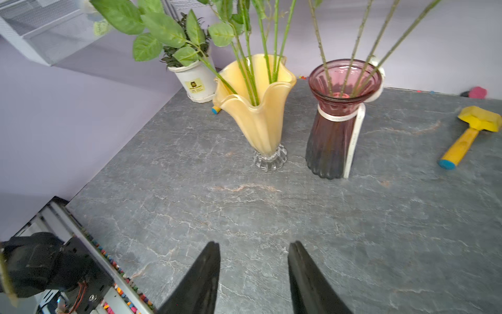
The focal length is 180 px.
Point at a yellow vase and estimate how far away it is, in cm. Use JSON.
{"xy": [258, 120], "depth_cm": 30.7}
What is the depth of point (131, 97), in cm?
67.9
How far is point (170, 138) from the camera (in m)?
0.610
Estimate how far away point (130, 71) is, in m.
0.656
